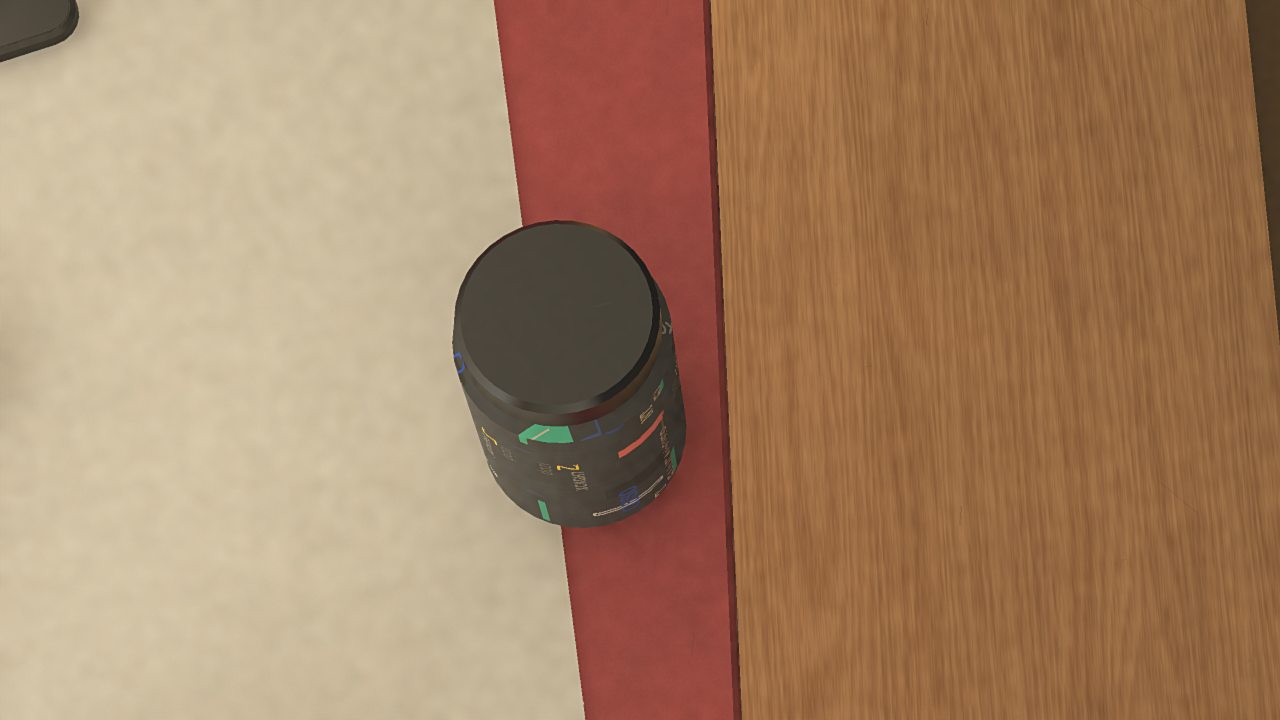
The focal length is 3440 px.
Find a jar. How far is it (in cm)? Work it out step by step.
Location: (570, 373)
Edges: (468, 404), (674, 343)
Size in pixels = √((674 − 468)² + (404 − 343)²) = 215 px
Actual size ≈ 6.1 cm
Distance from the camera = focal length × actual size / size in pixels = 3440 × 6.1 / 215 = 97.6 cm
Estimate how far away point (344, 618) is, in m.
1.053
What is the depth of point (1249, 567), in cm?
174.9
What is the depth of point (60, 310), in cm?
109.2
